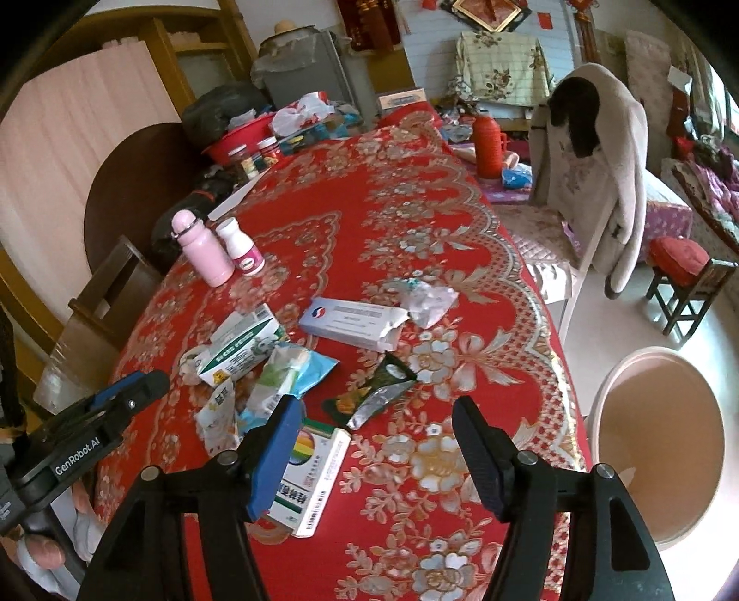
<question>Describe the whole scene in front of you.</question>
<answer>A long table with a red floral cloth fills the middle of a lived-in room, with small cartons, crumpled wrappers and a couple of bottles scattered on it. To the right are a chair with a pale garment draped over its back, a small stool with a red cushion and an open, empty-looking bin. Wooden furniture stands on the left, and more household clutter is piled at the far end.</answer>
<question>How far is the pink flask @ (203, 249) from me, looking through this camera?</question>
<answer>around 17 inches</answer>
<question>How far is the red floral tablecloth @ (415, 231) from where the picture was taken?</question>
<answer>around 17 inches</answer>
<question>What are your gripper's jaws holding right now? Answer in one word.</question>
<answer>Nothing</answer>
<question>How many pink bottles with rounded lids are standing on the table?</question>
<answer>There is one pink bottle with a rounded lid on the table.</answer>
